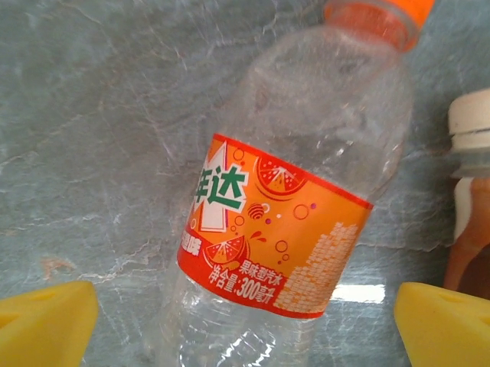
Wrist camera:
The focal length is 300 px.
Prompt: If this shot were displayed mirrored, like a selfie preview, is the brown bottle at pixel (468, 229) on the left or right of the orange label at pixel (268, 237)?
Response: left

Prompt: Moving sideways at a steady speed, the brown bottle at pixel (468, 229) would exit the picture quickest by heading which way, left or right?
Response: right

